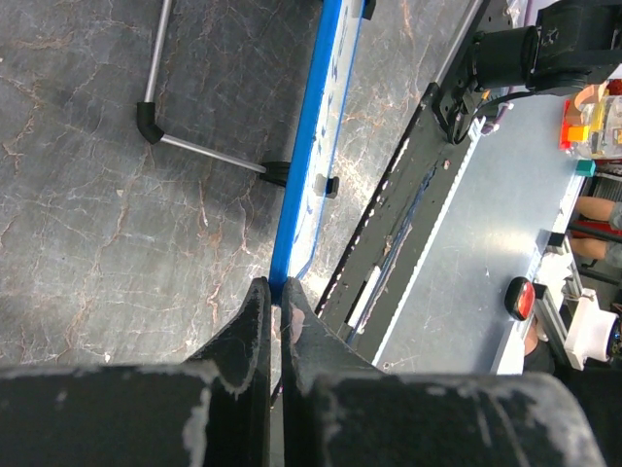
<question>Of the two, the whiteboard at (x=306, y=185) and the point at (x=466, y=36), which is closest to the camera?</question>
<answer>whiteboard at (x=306, y=185)</answer>
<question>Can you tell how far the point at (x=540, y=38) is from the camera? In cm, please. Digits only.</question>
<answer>44.0</answer>
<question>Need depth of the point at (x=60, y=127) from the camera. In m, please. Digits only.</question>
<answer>0.221</answer>
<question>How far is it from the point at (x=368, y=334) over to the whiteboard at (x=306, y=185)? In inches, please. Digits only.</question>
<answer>13.8</answer>
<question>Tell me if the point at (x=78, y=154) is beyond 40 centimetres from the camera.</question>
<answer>no</answer>
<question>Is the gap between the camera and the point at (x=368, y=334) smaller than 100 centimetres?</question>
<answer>yes</answer>
